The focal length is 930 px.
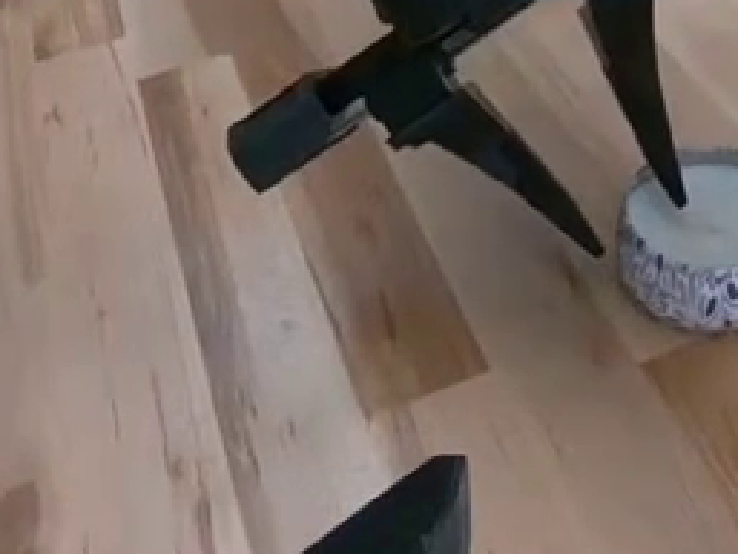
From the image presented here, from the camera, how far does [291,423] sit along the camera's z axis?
1.020 ft

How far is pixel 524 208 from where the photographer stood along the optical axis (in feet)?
1.164

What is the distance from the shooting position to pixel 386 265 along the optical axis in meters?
0.350

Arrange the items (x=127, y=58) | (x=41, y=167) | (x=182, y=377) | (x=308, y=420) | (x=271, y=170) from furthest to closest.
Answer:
1. (x=127, y=58)
2. (x=41, y=167)
3. (x=182, y=377)
4. (x=308, y=420)
5. (x=271, y=170)

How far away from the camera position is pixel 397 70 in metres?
0.281

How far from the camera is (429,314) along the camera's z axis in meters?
0.329

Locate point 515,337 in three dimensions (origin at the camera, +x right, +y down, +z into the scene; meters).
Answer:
(0.050, 0.021, 0.314)

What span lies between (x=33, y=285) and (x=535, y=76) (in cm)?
22.0

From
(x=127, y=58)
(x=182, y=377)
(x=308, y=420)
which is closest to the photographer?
(x=308, y=420)

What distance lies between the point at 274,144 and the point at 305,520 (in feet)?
0.367

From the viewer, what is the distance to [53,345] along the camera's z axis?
358mm

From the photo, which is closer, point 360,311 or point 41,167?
point 360,311

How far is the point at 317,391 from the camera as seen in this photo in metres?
0.317

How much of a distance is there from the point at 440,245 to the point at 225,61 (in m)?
0.170

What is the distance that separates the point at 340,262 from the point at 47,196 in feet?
0.453

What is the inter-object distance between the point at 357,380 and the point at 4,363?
130 millimetres

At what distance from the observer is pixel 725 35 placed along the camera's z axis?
1.326ft

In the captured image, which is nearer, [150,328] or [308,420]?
[308,420]

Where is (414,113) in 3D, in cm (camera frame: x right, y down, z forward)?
(1.5, -4.9, 28.3)

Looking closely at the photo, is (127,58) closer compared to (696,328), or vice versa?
(696,328)

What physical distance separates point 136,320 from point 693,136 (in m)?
0.225

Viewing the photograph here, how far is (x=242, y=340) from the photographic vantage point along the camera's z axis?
0.340 meters

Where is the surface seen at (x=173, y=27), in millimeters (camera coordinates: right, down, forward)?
(-93, -122, 493)
